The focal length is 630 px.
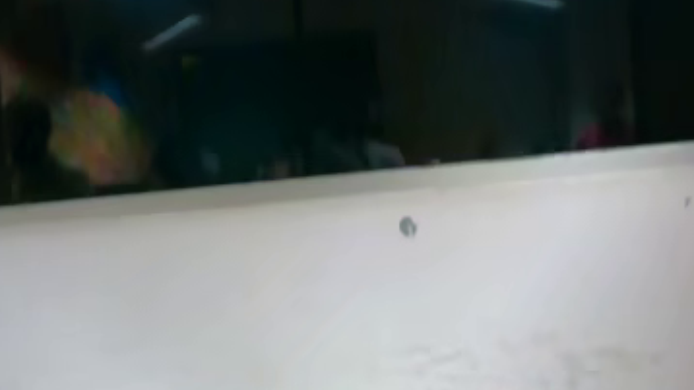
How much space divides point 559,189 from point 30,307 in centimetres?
58.3

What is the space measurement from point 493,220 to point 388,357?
180 millimetres

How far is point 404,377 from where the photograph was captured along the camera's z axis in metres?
0.65

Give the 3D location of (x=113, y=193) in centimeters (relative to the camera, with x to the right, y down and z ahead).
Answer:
(-26.5, -0.2, 72.3)

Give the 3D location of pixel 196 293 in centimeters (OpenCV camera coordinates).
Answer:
(-16.1, 10.7, 67.5)

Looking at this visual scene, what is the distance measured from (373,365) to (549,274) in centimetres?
20.5

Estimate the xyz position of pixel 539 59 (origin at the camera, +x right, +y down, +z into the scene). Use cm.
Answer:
(20.5, -14.4, 66.9)

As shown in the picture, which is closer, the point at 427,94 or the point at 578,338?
the point at 578,338

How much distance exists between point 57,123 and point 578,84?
0.58 metres

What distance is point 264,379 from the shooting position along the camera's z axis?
66.8 cm

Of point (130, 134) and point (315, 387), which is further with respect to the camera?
point (130, 134)

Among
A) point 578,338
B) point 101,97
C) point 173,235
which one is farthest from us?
point 101,97

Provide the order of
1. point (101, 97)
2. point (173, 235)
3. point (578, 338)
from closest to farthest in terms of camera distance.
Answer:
point (578, 338) < point (173, 235) < point (101, 97)

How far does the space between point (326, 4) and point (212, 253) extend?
0.29 m

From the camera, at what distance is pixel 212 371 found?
67.4 centimetres

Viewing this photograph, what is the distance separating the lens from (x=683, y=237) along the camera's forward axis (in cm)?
61.6

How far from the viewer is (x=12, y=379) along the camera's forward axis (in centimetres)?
70.0

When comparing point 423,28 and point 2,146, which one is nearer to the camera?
point 423,28

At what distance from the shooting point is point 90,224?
0.69 meters

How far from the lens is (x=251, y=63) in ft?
2.31

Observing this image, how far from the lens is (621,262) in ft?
2.05

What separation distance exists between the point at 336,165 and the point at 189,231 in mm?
173

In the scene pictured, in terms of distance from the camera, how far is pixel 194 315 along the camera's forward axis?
2.216 ft
